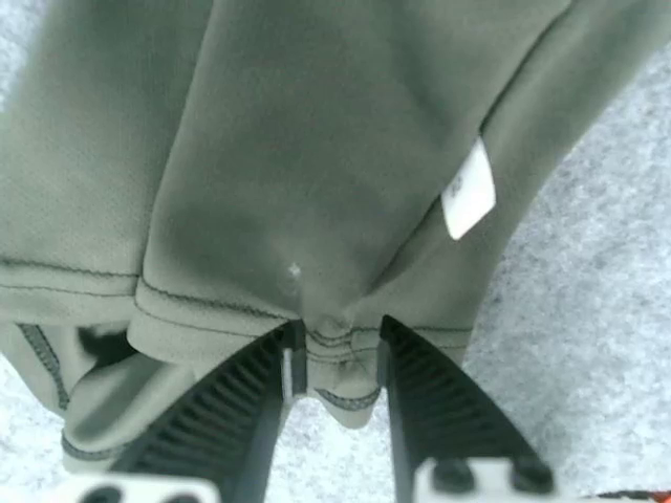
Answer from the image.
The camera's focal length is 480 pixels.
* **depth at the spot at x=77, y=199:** 116 mm
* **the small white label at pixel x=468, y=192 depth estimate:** 124 mm
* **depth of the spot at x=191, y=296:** 125 mm
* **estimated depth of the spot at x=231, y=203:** 119 mm
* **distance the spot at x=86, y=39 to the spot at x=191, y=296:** 66 mm
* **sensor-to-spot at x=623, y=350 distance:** 172 mm
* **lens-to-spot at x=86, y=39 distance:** 110 mm
